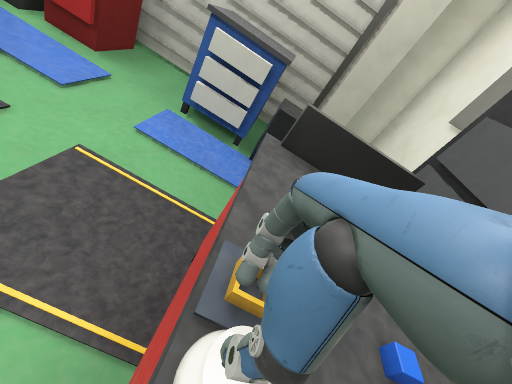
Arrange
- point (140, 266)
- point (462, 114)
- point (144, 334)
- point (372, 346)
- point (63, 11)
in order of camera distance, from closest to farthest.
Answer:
point (372, 346) → point (144, 334) → point (140, 266) → point (462, 114) → point (63, 11)

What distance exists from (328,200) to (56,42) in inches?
121.48

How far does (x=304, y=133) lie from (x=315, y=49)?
2476 mm

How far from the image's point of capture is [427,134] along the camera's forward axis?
2.420 m

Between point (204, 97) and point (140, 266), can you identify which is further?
point (204, 97)

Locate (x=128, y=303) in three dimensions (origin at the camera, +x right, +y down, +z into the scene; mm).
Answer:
(-571, 500, 1035)

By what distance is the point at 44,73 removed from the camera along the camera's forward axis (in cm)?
177.1

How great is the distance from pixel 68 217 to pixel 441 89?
11.806 feet

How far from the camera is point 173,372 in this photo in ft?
0.895

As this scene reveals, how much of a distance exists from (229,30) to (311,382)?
2.353 m

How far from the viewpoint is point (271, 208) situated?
0.592 metres

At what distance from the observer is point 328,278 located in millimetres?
106

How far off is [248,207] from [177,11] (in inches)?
129.76

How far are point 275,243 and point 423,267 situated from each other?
0.189m

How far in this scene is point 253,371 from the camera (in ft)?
0.512

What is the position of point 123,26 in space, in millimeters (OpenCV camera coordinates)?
(-1496, -1868, 2607)

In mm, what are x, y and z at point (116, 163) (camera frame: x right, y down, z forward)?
(-945, -193, 1564)

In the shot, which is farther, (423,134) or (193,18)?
(193,18)

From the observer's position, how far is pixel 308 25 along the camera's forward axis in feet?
8.622

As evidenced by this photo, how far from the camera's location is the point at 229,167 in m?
2.147

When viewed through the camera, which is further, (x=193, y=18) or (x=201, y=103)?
(x=193, y=18)

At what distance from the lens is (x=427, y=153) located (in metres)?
2.274

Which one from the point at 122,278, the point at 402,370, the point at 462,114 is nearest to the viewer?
the point at 402,370
